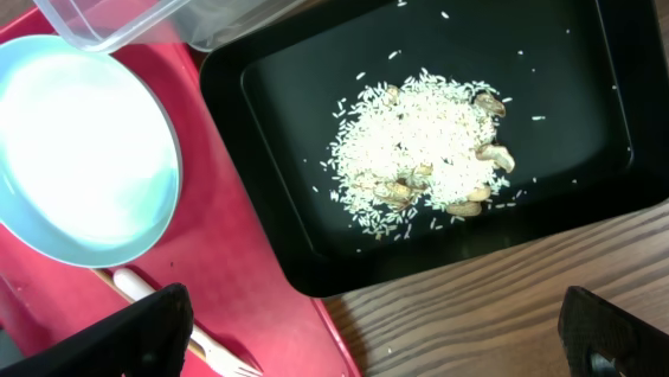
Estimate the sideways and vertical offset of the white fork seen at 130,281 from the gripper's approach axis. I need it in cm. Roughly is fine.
left: 21 cm / down: 16 cm
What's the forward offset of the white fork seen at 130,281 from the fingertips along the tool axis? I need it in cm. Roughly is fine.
approx. 19 cm
